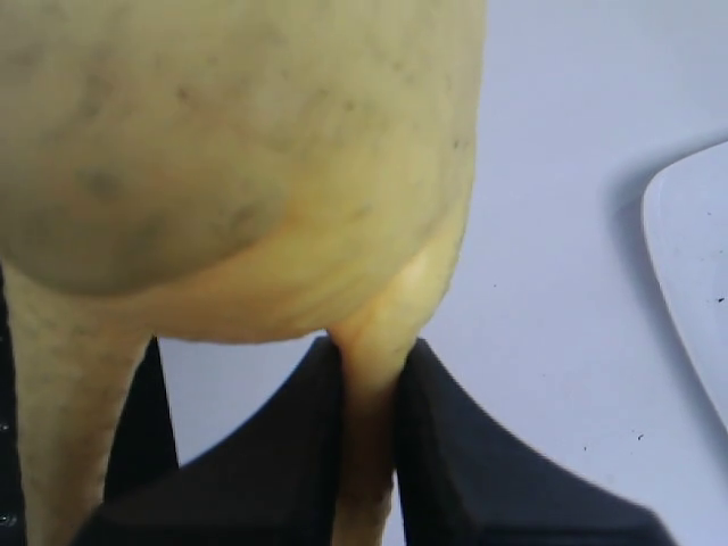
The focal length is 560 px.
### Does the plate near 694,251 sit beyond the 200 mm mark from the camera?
yes

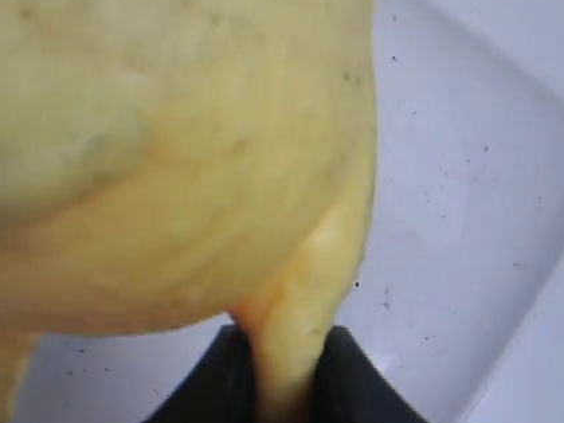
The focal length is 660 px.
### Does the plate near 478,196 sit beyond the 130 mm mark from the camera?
yes

